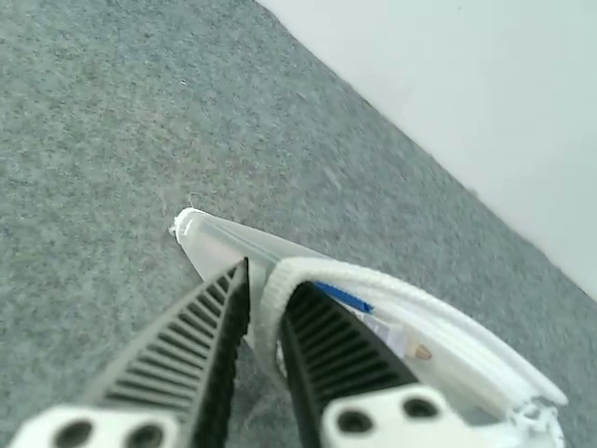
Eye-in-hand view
Which is closer to the camera if you compare the spot at <374, 200> and the spot at <177, 316>? Answer: spot at <177, 316>
Distance of the spot at <226, 329> from the lens (millimeters)? Leave out the unit. Answer: 108
How much extra distance from the camera does the spot at <177, 62> have compared with the spot at <68, 186> (millimeters)? Leave out the unit. Answer: 79
If I'm looking through this camera, how far away is the spot at <133, 189> (millimeters)? Leave out the unit. Answer: 278
How far is the spot at <226, 329> away from the spot at <68, 186> (millimeters)? Leave out the unit. Answer: 203
Please give distance of the spot at <177, 62> from the spot at <374, 200>. I need it in millimeters. Leave out the unit. Answer: 202
How far does the spot at <437, 29> lie from the point of view of this shot (millimeters)? Leave out the unit. Answer: 381
Based on this photo, what's the distance between the spot at <437, 29> and the spot at <177, 316> (millimeters)? Leave out the unit. Answer: 374
